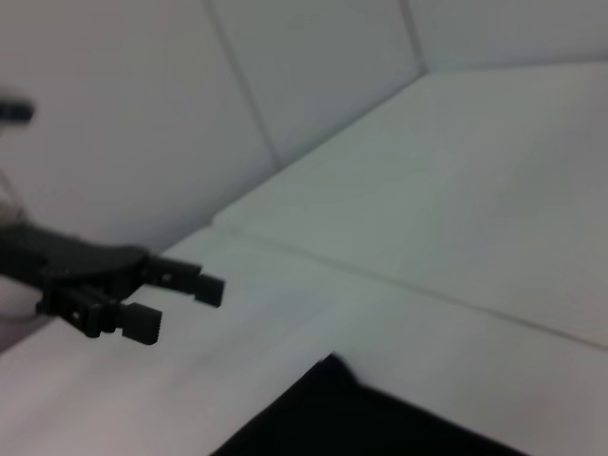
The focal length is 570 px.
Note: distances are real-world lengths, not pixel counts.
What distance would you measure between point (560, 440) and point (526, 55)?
0.78 metres

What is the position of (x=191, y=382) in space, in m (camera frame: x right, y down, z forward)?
(-0.120, 0.154, 0.584)

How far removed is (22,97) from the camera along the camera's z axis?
79.5cm

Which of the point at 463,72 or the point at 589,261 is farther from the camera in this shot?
the point at 463,72

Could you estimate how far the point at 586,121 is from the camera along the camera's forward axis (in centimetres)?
77.7

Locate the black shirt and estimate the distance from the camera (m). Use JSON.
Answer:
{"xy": [380, 418], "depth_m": 0.459}

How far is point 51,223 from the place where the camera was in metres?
0.86

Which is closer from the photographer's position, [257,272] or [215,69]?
[257,272]

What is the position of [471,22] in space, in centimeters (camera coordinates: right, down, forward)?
(29.0, -37.2, 104.1)

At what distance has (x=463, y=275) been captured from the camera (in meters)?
0.58

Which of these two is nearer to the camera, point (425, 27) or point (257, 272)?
point (257, 272)

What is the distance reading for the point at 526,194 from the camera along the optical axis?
2.207 ft

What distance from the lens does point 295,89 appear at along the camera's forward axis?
40.51 inches

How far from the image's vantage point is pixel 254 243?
811 mm

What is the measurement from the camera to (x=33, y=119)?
0.81 metres

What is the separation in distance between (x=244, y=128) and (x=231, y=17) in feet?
0.58

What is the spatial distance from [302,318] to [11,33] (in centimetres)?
54.8

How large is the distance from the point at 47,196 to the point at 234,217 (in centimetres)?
27.2
